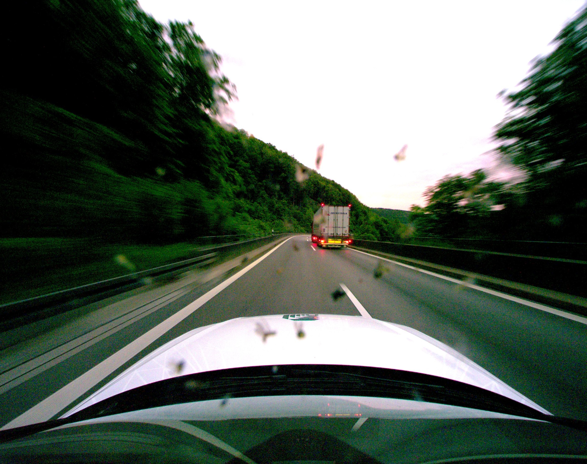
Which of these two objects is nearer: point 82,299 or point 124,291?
point 82,299

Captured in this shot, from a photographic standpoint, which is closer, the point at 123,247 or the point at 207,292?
the point at 207,292

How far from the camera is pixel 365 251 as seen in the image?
17.1 m

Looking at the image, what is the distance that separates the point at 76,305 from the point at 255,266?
665cm

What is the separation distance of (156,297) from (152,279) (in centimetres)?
56

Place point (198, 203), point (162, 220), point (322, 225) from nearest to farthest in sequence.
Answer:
point (162, 220) < point (198, 203) < point (322, 225)

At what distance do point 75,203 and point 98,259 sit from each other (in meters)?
1.87

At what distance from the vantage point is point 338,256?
1358cm

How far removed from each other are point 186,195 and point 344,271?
11.3 m

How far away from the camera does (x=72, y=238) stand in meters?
6.24

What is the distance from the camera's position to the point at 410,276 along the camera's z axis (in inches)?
290

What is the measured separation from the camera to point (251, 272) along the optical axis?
8.15 meters

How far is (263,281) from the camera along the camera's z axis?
22.3 feet

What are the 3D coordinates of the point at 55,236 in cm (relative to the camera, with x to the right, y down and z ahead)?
(-689, 17, 625)

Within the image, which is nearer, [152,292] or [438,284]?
[152,292]

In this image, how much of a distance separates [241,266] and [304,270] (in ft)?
8.76

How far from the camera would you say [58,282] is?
4.86 meters

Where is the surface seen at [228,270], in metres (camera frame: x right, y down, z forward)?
(-2.42, 1.37, 7.73)

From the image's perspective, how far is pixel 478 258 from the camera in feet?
23.4

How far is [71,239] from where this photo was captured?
6.15 meters

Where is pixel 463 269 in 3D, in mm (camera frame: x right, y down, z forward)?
(5870, 1367, 7762)

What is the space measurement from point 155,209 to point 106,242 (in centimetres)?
312

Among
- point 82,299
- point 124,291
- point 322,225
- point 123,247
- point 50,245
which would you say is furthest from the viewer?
point 322,225
